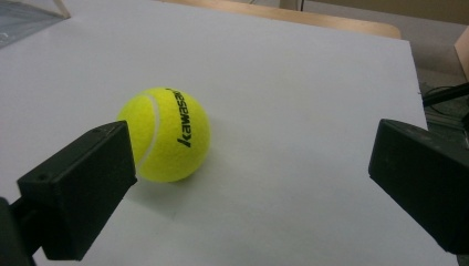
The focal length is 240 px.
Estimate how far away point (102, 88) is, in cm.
26.5
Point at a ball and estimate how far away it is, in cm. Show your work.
Position in the image: (165, 134)
Edges: (152, 88), (184, 177)
Size in the image = sqrt((184 - 152)^2 + (177 - 88)^2) = 95 px
Real size: about 6.3 cm
Distance from the camera = focal length * real size / size in the image = 240 * 6.3 / 95 = 15.9 cm
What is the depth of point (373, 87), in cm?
26.7
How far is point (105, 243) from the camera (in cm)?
15.6
